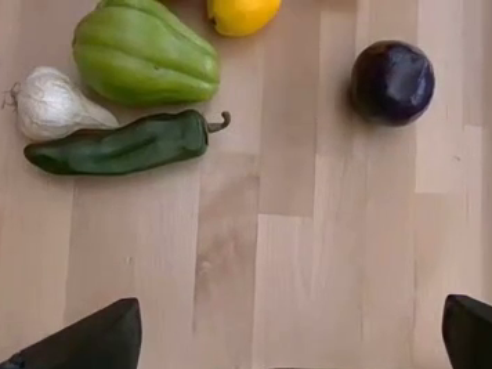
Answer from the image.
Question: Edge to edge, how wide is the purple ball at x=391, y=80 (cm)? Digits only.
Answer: 6.5

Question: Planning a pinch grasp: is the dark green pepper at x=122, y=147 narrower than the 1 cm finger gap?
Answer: No

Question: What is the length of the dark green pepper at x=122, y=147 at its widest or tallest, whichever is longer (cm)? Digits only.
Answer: 14.0

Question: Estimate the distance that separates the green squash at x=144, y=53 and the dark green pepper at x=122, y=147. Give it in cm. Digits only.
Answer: 6.5

